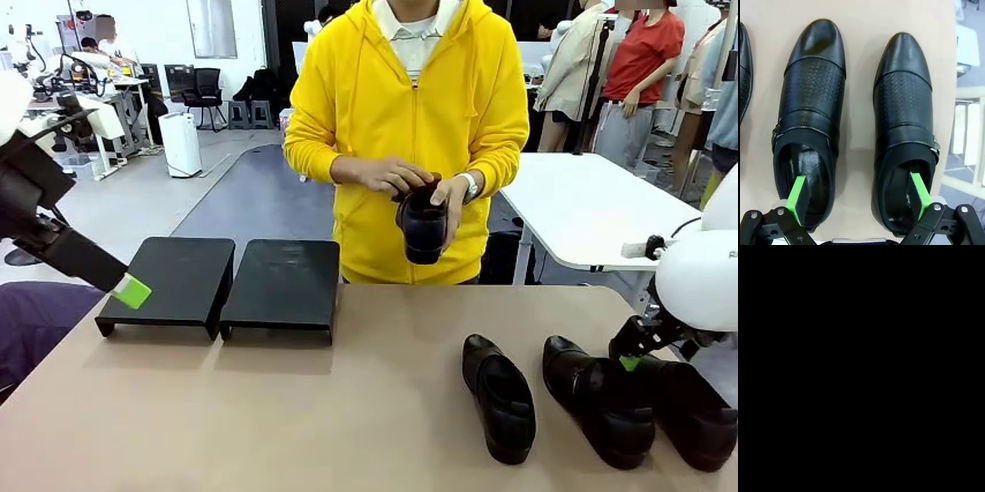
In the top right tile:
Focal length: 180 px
Is the gap between the camera and the outer shoe seen at (x=904, y=102) smaller than 40 centimeters?
(A) Yes (B) No
A
Determine the additional camera distance of the spot at (x=845, y=91) over the spot at (x=830, y=32).
(A) 6.4 centimeters (B) 3.7 centimeters
B
What distance separates the spot at (x=830, y=32) from the outer shoe seen at (x=904, y=102)?
(A) 9.3 centimeters (B) 13.5 centimeters
B
What's the camera depth reading for the spot at (x=833, y=12)?
(A) 17.4 centimeters (B) 25.3 centimeters
B
Give an estimate of the distance between the spot at (x=810, y=58) and the spot at (x=910, y=151).
(A) 16.2 centimeters (B) 29.4 centimeters
A
The spot at (x=910, y=151) is how far from the camera?
(A) 11.2 centimeters (B) 18.2 centimeters (C) 29.7 centimeters
B
hey which is further back, the spot at (x=931, y=214) or the spot at (x=810, y=58)
(A) the spot at (x=931, y=214) (B) the spot at (x=810, y=58)
B
Looking at this photo, what's the depth of the spot at (x=980, y=172)?
(A) 124.5 centimeters (B) 58.4 centimeters
B
